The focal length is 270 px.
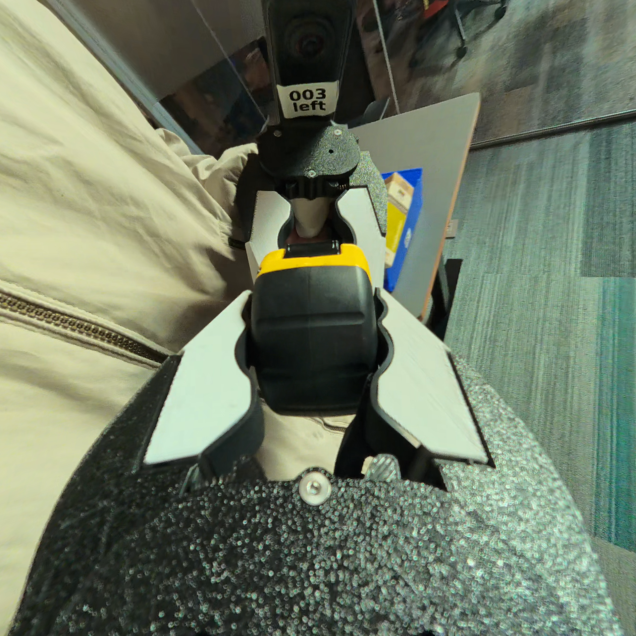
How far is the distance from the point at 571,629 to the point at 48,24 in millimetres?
357

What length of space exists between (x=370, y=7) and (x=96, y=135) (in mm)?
3176

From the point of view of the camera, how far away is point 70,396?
13.3cm

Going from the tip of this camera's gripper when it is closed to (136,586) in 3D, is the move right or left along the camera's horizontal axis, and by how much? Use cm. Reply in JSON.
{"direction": "left", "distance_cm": 2.6}

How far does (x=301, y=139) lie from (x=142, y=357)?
0.591 feet

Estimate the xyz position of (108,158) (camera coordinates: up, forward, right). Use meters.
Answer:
(0.111, 0.186, -0.146)

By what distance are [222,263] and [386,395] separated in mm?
213

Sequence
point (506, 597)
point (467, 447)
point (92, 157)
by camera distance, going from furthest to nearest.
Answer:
1. point (92, 157)
2. point (467, 447)
3. point (506, 597)

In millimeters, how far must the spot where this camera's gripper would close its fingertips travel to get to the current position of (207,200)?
186

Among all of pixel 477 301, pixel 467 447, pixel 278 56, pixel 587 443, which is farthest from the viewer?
pixel 477 301

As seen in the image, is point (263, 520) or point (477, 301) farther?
point (477, 301)

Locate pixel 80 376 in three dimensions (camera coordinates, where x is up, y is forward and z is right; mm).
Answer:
(-31, 140, -125)

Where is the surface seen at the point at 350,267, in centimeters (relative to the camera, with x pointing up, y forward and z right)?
(1.9, 10.2, 1.2)

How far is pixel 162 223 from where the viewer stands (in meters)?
0.206

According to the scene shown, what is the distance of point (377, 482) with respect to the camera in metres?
0.053

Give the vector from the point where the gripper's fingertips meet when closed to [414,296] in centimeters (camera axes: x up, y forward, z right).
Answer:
(3.4, 45.1, 22.0)

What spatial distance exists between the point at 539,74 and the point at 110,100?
249.5 cm

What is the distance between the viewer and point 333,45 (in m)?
0.142

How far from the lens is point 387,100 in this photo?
1.056m

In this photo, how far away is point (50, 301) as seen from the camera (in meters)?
0.140

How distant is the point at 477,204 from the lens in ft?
4.820

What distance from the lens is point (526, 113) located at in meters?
1.574

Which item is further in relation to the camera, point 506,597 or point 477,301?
point 477,301

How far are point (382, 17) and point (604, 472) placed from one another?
12.783ft

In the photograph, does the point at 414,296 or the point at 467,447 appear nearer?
the point at 467,447

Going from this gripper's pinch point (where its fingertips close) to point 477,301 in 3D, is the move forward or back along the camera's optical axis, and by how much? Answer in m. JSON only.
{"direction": "forward", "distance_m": 1.104}

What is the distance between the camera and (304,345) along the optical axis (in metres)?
0.096
